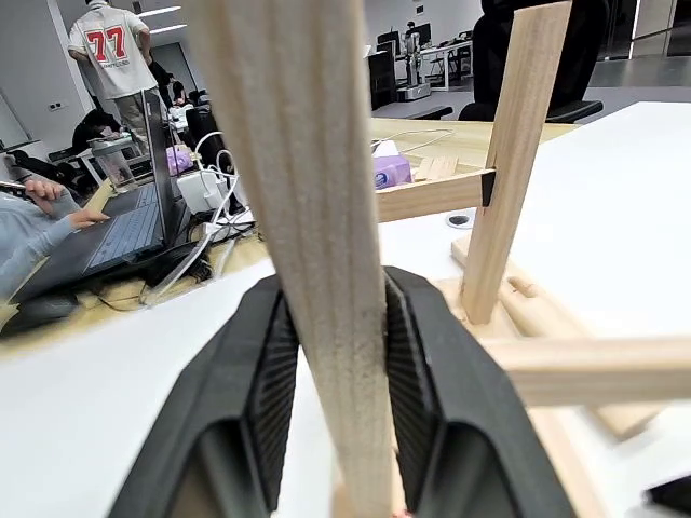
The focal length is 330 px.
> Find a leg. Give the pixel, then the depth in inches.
column 325, row 248, 2.6 inches
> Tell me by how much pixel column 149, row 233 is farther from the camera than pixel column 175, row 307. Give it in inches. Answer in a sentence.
It's 5.3 inches deeper.
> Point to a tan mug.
I don't see the tan mug anywhere in the frame.
